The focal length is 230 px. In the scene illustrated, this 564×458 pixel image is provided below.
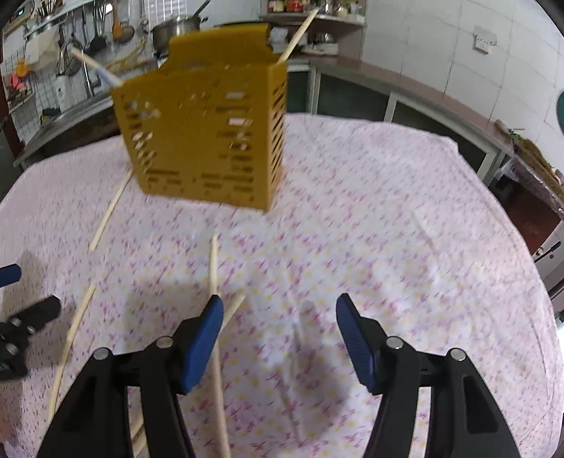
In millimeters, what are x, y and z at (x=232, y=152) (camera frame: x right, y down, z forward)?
(-40, -62, 177)

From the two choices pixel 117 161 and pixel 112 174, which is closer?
pixel 112 174

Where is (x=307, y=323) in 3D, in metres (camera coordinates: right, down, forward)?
(0.017, 0.063, 0.146)

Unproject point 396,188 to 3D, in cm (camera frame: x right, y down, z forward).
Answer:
(13.3, -4.8, 24.5)

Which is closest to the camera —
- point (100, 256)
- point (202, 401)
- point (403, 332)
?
point (202, 401)

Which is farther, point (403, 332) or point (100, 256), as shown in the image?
point (100, 256)

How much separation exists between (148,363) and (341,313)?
0.296 ft

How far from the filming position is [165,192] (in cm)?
22.2

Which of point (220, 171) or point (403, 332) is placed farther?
point (220, 171)

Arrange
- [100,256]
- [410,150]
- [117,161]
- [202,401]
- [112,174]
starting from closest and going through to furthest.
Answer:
1. [202,401]
2. [100,256]
3. [112,174]
4. [117,161]
5. [410,150]

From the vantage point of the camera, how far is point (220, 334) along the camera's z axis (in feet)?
0.454

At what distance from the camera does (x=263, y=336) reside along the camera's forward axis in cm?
13.9

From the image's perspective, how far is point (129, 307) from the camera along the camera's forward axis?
143mm

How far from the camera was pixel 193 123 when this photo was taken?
0.526 feet

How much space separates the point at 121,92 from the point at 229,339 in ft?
0.722

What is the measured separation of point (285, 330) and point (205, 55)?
0.840 ft

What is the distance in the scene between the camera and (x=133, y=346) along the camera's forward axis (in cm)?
12.3

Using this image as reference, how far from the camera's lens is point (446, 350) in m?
0.124

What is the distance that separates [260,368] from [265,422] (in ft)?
0.119

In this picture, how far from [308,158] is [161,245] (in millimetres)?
195

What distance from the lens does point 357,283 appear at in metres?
0.166

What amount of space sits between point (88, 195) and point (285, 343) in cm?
29.8

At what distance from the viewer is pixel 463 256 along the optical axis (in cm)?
18.2
